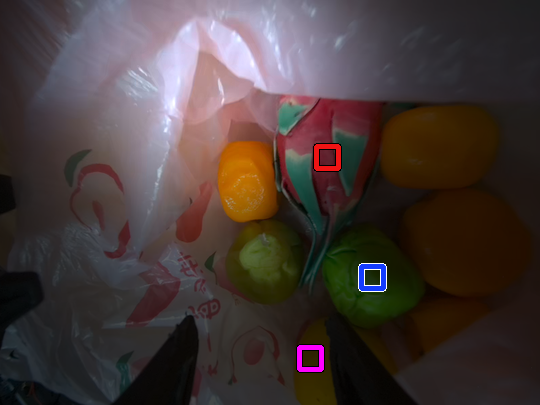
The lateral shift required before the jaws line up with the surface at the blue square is 78mm to the right.
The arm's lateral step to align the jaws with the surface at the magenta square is 37mm to the right.
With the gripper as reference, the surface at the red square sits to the right.
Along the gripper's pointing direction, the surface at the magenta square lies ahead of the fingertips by 40mm.
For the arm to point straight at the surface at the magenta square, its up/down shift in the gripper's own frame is 95mm down.
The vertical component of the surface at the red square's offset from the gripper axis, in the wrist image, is 37mm up.
